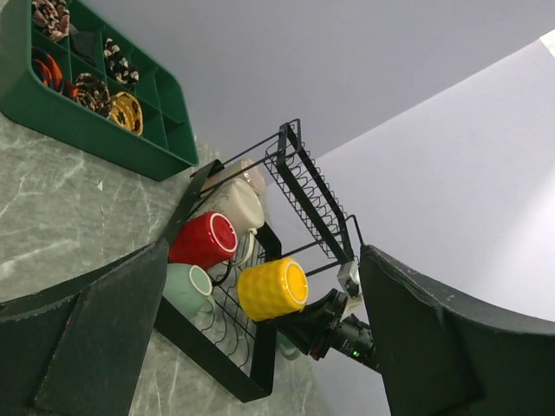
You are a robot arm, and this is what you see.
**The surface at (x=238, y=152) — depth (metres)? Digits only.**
0.986

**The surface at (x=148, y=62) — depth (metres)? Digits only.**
0.661

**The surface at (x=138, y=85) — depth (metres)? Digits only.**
0.676

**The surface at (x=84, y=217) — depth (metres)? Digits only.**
0.466

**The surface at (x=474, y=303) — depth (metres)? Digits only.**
0.082

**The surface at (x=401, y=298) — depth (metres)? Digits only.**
0.098

